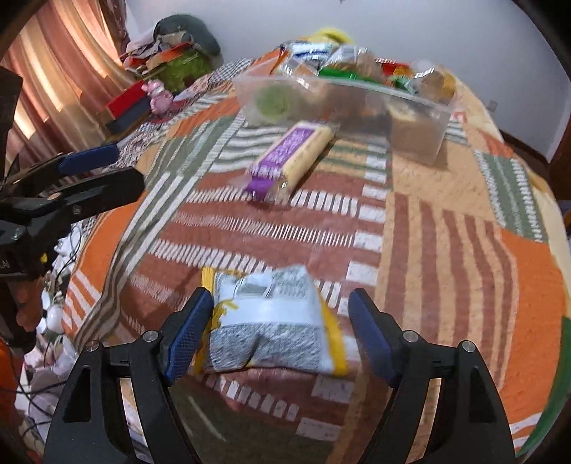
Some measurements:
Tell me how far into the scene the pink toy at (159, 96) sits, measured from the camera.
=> 79.2cm
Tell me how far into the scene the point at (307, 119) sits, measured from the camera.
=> 21.3cm
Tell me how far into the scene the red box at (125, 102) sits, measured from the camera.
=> 72.9cm
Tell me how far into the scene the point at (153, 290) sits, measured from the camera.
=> 14.5cm
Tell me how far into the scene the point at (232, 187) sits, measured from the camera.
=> 19.1cm
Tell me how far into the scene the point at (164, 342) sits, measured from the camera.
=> 6.7cm
